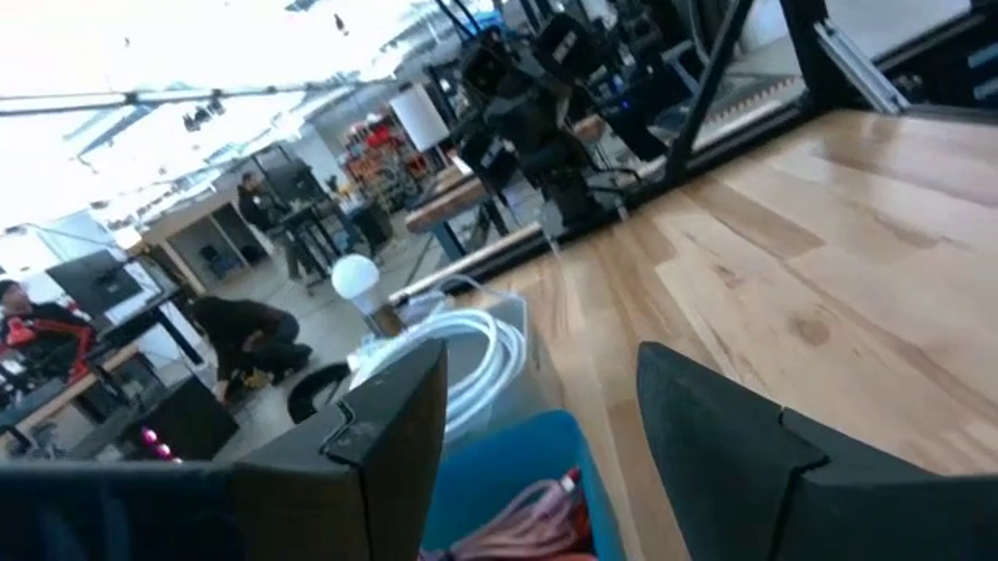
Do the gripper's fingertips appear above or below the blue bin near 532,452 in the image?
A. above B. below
A

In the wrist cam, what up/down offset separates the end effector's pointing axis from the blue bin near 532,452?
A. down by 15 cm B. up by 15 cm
A

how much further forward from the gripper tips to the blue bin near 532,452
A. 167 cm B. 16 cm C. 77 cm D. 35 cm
B

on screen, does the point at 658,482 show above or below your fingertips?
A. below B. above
A

